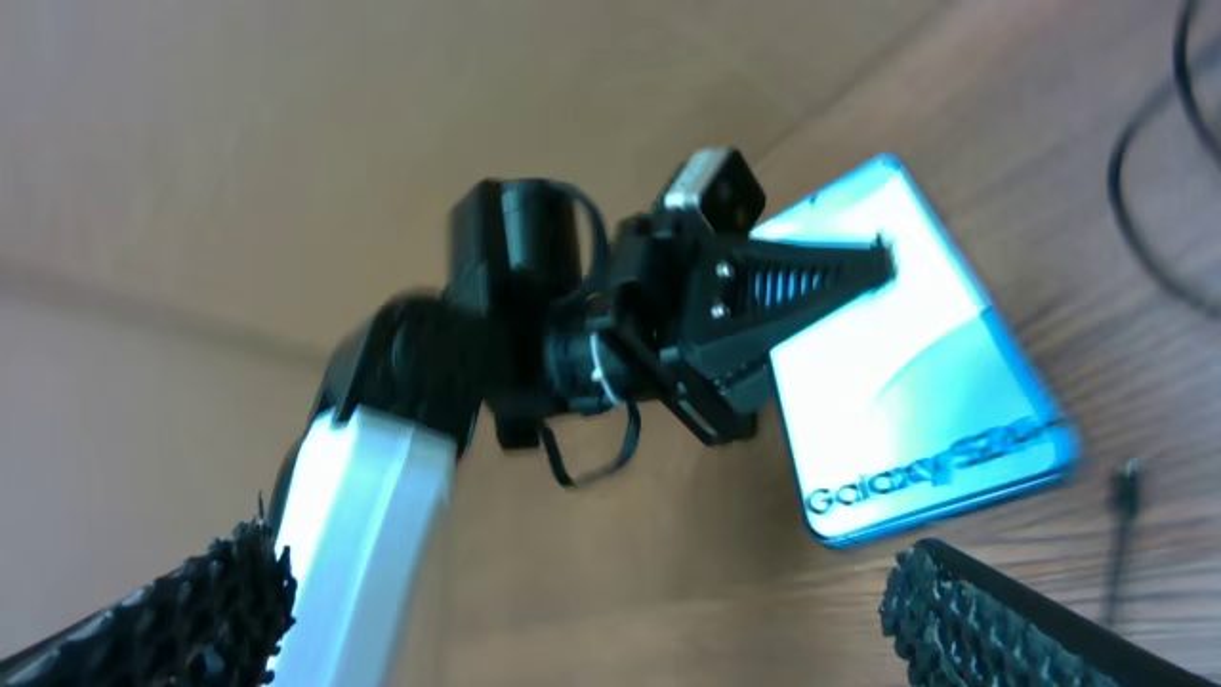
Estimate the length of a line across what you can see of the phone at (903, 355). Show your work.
Real size ≈ 7.3 cm
Opposite edges: (785, 425), (992, 304)
Apparent size = √((992 − 785)² + (425 − 304)²) = 240 px
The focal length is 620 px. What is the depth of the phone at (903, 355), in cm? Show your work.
Depth = focal length × real size ÷ apparent size = 620 × 7.3 ÷ 240 = 18.9 cm
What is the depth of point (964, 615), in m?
0.080
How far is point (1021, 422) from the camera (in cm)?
16.2
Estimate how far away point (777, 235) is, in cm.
26.0
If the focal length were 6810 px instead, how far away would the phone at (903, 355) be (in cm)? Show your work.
Depth = focal length × real size ÷ apparent size = 6810 × 7.3 ÷ 240 = 207.1 cm
